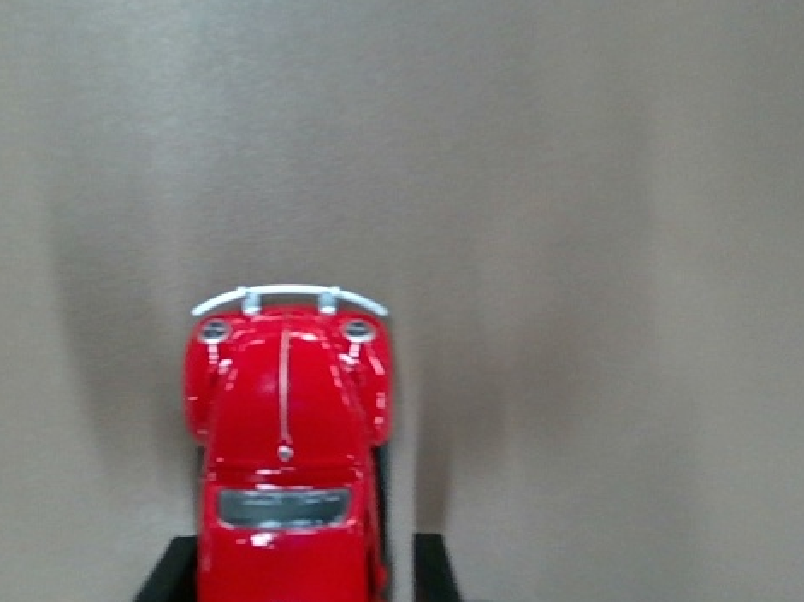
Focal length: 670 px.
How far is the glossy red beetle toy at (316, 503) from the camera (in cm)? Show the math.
Actual span ≈ 3.8 cm
Opposite edges: (202, 503), (382, 503)
Span in pixels = 382 − 202 = 180 px
Depth = focal length × actual span / span in pixels = 670 × 3.8 / 180 = 14.1 cm
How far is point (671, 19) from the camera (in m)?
0.15
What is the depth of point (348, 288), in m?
0.16
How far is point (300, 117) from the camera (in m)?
0.15
